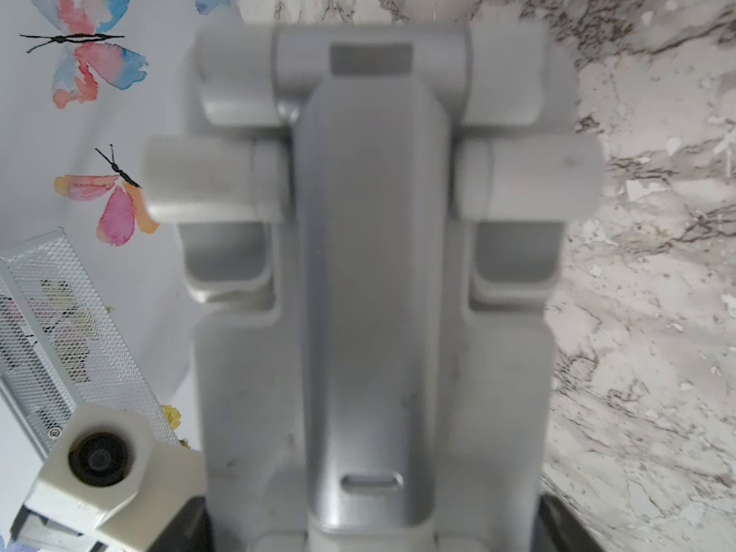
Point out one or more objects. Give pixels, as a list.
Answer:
- folded phone stand (376, 325)

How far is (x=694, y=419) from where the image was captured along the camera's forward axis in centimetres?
23.3

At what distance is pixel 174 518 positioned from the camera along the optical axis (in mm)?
87

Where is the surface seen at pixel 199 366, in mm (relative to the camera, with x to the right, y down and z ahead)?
(-28, 14, 73)

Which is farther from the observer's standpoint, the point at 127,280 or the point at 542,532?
the point at 127,280

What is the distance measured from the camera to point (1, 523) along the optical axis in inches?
21.37

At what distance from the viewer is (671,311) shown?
21.7cm

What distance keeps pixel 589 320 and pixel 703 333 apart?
6.3cm

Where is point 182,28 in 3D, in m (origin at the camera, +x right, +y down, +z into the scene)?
(-0.240, -0.300, 0.569)

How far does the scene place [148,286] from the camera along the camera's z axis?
585 mm

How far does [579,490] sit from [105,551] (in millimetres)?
337

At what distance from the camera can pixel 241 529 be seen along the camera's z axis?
3.17 inches

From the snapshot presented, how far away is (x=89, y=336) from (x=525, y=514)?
55.0 centimetres

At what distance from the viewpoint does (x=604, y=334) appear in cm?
26.0

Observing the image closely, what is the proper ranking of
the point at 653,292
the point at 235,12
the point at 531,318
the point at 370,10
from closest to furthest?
the point at 531,318, the point at 653,292, the point at 370,10, the point at 235,12

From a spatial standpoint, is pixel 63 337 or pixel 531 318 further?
pixel 63 337

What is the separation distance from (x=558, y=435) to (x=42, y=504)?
1.072 feet

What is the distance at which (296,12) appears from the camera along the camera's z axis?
1.358ft
